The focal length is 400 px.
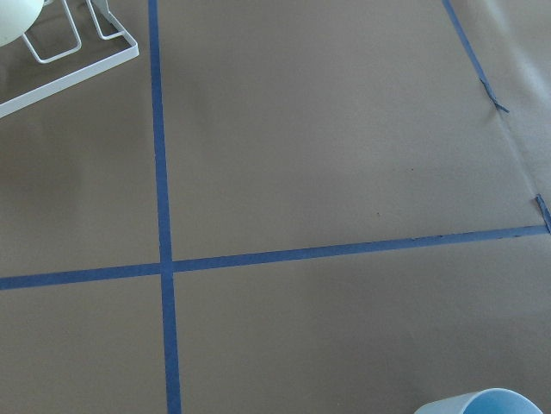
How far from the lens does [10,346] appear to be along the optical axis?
0.294 meters

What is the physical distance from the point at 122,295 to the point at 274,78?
0.910ft

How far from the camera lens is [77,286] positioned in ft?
1.049

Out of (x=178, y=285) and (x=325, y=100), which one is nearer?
(x=178, y=285)

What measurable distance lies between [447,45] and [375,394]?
0.440m

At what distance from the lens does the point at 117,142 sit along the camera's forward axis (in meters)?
0.379

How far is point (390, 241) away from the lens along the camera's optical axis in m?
0.387

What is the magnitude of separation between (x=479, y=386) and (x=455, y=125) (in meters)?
0.281

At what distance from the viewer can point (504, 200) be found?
17.05 inches

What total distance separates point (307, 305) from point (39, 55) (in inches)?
14.13

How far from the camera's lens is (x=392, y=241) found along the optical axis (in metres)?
0.388

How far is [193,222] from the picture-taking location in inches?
14.16

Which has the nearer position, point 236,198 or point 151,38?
point 236,198

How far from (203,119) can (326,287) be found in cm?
20.6

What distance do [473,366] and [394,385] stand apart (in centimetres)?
7.8

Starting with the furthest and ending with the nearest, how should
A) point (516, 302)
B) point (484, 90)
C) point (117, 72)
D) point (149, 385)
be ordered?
point (484, 90) > point (117, 72) > point (516, 302) > point (149, 385)

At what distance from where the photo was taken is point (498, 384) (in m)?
0.347

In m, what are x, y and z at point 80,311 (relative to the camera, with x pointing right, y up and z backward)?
(-0.153, -0.080, -0.313)

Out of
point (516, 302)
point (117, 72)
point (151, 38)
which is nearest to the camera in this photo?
point (516, 302)

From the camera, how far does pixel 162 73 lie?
0.422m

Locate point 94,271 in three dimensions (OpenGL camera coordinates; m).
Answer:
(-0.148, -0.051, -0.327)

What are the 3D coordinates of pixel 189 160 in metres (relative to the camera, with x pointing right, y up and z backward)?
(-0.083, 0.046, -0.385)

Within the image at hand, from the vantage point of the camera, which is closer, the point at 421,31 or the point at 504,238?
the point at 504,238
